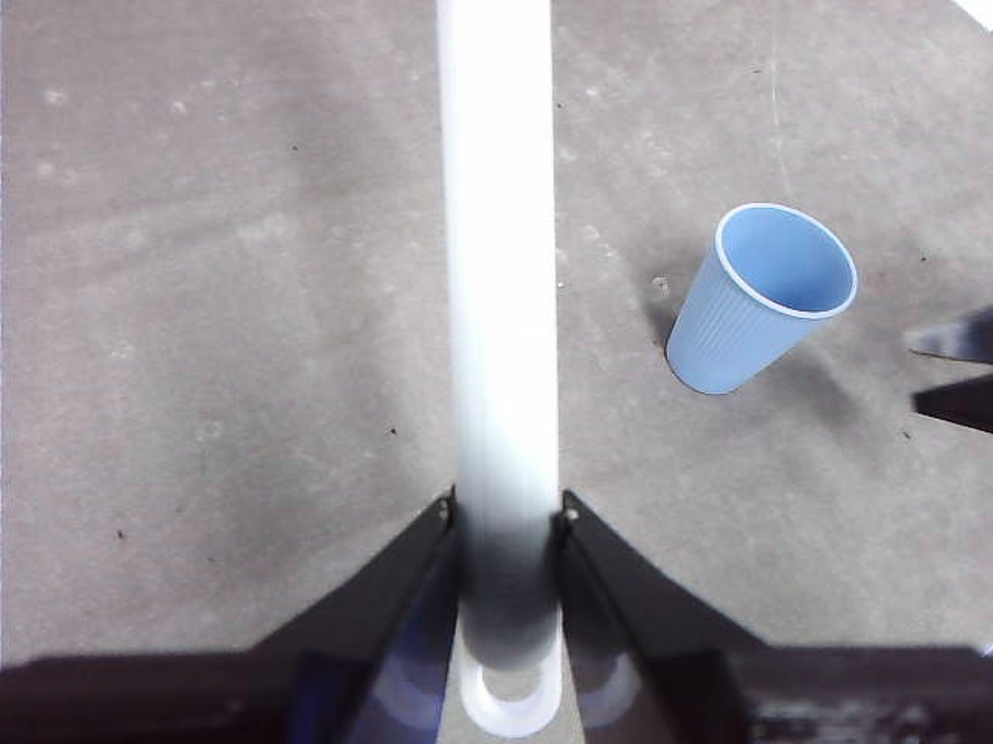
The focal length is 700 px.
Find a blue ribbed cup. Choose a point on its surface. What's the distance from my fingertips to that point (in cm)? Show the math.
Where the fingertips would meet: at (507, 515), depth ≈ 13.3 cm
Blue ribbed cup: at (778, 275), depth ≈ 45.9 cm
Ahead = object depth − fingertip depth = 45.9 − 13.3 = 32.6 cm
Right of the fingertips ≈ 17.5 cm
Down from the fingertips ≈ -9.1 cm
Total distance = √(ahead² + right² + down²) = √(32.6² + 17.5² + (-9.1)²) = 38.1 cm
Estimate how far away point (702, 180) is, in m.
0.595
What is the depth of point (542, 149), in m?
0.108
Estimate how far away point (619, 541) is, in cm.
10.9
